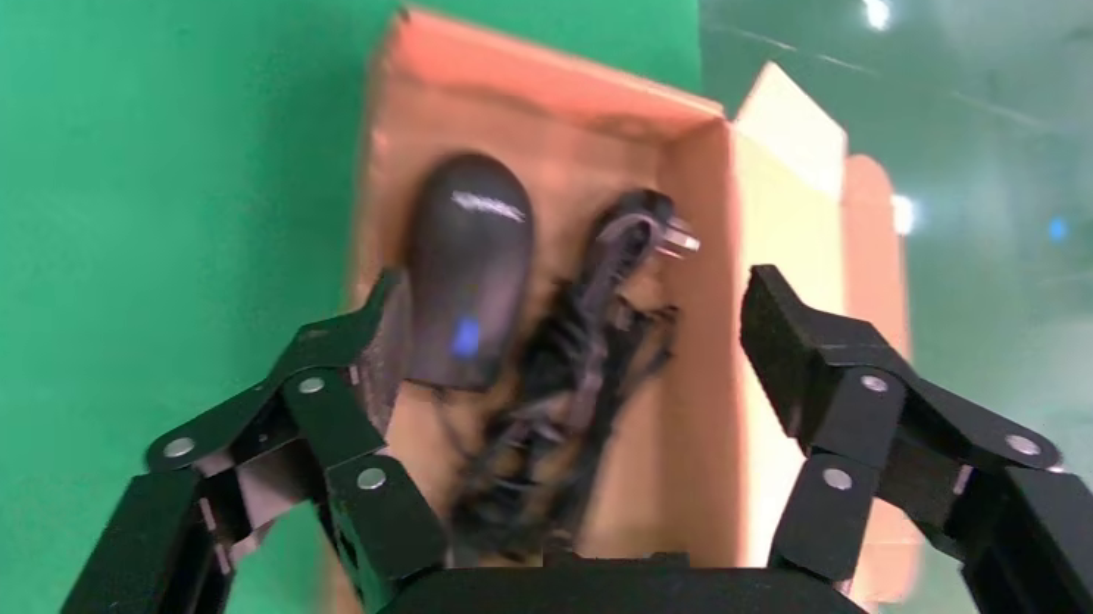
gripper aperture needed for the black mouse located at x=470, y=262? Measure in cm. Roughly 5.0 cm.
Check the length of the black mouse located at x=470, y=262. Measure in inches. Looks like 3.7 in.
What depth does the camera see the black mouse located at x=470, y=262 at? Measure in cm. It's roughly 25.1 cm from the lens.
